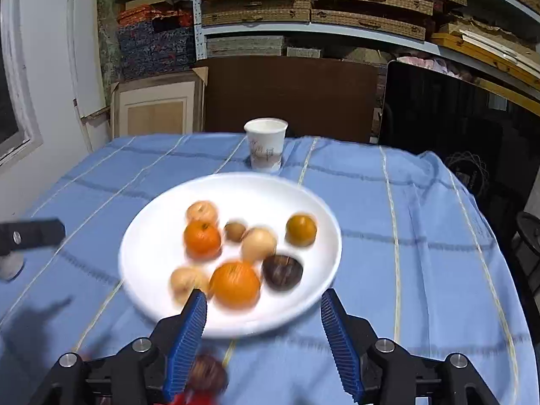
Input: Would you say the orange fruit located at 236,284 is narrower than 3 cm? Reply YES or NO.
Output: NO.
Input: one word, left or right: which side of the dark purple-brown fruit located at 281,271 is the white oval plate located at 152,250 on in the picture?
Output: Left.
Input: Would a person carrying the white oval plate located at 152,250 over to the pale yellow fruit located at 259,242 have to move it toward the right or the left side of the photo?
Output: Right.
